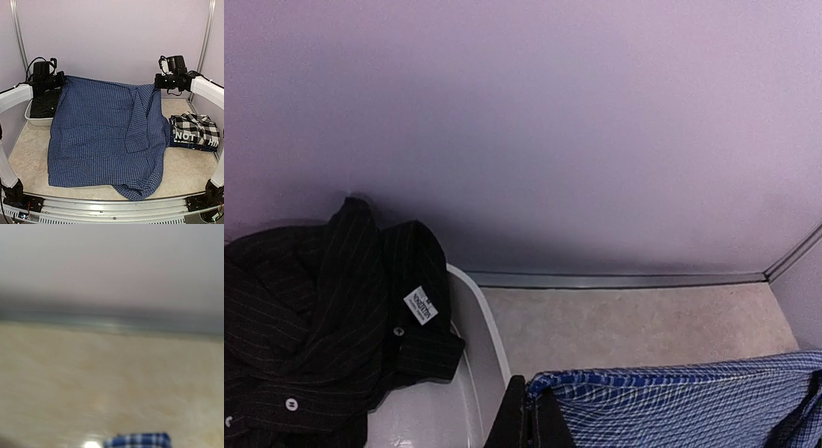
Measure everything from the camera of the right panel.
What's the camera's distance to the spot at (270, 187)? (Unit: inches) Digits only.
10.7
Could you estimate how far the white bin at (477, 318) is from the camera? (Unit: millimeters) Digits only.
309
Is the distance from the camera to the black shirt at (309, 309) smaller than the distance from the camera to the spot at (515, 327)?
Yes
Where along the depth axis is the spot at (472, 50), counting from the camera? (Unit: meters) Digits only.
0.228
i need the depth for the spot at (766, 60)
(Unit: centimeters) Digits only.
25.8
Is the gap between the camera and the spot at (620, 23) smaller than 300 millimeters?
Yes
